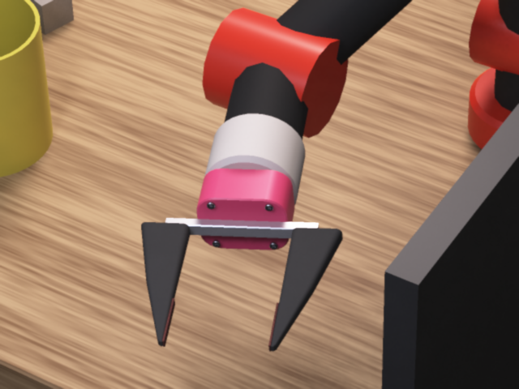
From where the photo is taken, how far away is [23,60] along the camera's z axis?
145.8 cm

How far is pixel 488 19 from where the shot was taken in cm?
145.6

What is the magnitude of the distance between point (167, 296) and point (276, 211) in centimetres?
8.4

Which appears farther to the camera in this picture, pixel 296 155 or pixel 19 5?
pixel 19 5

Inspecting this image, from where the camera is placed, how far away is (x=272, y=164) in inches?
48.12

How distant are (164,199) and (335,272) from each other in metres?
0.142

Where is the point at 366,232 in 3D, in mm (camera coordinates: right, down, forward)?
(74, 27, 1459)

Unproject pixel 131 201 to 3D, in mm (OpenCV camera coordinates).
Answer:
(-91, 5, 1489)

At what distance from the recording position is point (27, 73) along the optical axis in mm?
1469

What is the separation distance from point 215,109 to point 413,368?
47.1cm

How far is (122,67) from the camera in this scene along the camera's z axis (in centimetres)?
160.0

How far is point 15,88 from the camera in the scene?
1.466m

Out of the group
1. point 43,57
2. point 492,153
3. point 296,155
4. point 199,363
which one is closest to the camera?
point 492,153

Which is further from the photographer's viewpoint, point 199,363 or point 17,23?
point 17,23

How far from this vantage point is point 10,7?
1.509 m

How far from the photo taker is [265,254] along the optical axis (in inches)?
56.93

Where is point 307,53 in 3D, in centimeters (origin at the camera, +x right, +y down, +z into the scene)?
(2.9, -8.6, 128.4)

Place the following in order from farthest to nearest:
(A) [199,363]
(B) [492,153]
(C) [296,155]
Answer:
(A) [199,363]
(C) [296,155]
(B) [492,153]

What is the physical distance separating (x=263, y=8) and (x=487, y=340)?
0.495 m

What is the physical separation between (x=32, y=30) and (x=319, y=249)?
39.9cm

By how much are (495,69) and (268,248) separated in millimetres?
340

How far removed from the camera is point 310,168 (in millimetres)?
1510
